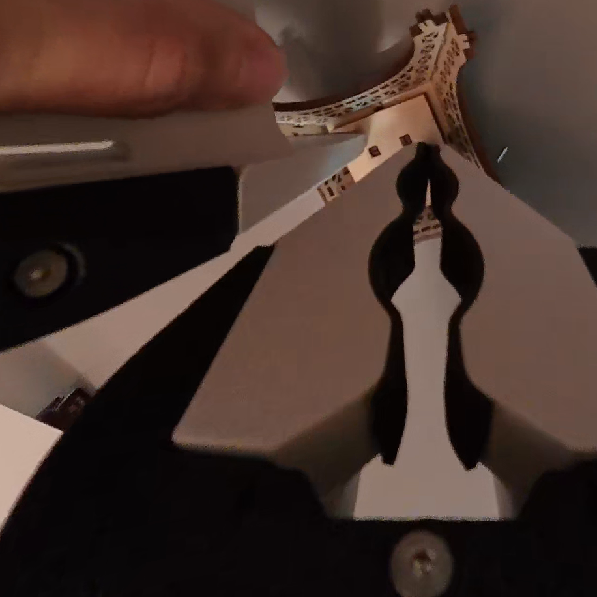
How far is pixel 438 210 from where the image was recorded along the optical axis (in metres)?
0.122

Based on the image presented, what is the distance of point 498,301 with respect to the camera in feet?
0.267

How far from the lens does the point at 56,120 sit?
0.253 ft

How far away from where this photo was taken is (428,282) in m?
0.185

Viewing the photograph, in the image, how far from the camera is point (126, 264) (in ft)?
0.272

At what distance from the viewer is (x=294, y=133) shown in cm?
15.1

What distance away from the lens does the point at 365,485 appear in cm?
26.9

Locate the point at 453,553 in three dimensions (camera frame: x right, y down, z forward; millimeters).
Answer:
(16, 24, 54)

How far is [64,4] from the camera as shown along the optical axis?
69 millimetres

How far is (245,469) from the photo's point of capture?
0.070 m
